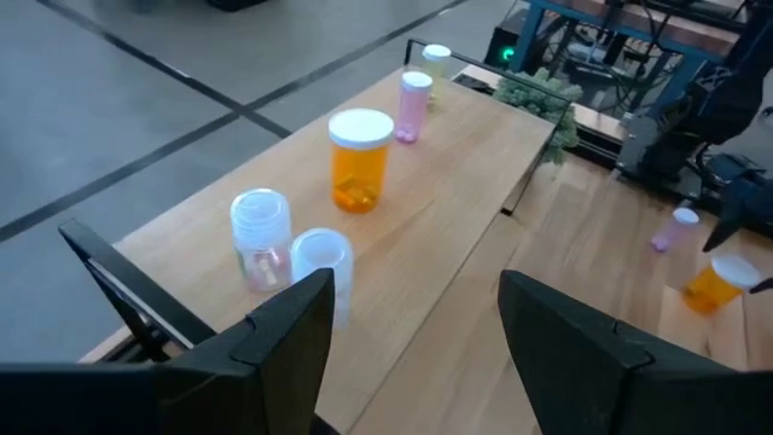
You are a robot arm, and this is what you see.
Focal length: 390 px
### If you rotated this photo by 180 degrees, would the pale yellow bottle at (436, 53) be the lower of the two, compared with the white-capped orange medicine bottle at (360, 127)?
yes

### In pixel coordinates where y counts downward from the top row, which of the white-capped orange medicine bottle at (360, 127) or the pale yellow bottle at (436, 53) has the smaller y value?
the pale yellow bottle

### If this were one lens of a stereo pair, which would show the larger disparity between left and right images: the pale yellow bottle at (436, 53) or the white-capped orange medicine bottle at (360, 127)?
the white-capped orange medicine bottle

